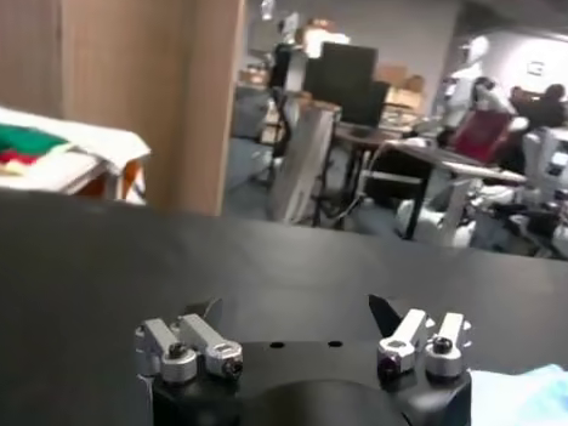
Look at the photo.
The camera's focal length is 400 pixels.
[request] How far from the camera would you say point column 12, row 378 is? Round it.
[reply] about 10 in
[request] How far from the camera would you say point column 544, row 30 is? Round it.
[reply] about 226 in
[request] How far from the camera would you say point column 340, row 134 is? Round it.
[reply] about 96 in
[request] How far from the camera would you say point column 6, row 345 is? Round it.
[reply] about 12 in
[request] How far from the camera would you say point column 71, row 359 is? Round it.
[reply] about 11 in
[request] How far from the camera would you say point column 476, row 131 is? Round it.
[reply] about 74 in
